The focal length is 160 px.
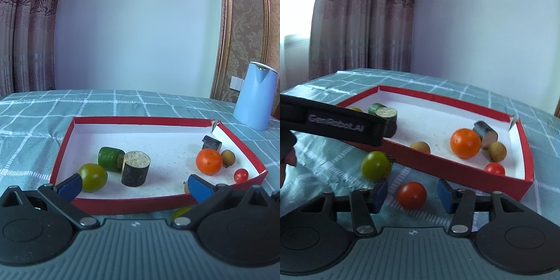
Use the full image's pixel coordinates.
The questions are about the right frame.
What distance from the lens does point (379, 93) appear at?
1.202 feet

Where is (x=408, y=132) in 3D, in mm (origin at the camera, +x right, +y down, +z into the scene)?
(-19, -12, 260)

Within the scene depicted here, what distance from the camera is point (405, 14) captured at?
3.488 feet

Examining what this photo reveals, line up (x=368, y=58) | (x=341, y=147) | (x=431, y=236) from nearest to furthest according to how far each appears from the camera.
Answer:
(x=431, y=236), (x=341, y=147), (x=368, y=58)

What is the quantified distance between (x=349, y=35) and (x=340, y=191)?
1.016 metres

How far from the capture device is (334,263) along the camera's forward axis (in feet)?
0.110

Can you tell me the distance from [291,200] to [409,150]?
144mm

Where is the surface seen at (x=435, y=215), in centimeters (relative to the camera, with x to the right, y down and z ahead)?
(1.6, 7.3, 14.3)

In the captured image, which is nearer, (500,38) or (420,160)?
(420,160)

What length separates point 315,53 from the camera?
0.695 m

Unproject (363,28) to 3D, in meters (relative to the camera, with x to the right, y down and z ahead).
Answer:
(-0.364, -0.744, 0.837)

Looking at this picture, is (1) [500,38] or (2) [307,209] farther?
(1) [500,38]

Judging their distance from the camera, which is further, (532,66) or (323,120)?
(532,66)

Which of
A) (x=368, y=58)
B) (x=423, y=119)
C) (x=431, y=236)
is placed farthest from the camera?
(x=368, y=58)

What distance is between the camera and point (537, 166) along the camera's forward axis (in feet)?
0.717

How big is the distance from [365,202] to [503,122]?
0.309 m

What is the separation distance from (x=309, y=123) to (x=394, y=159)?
4.91 inches

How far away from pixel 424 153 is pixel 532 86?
3.416 feet

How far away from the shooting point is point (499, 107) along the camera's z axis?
0.428 m

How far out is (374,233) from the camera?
53 millimetres

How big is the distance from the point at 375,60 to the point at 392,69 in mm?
256

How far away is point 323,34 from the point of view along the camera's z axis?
691 mm

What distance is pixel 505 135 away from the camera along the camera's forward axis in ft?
0.944
